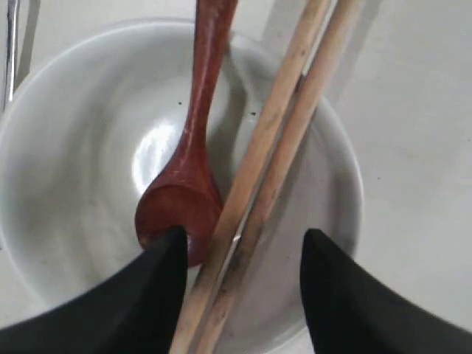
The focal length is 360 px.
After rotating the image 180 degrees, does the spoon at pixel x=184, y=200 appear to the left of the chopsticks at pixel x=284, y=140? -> no
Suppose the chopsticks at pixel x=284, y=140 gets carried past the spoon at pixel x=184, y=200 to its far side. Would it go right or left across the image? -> left
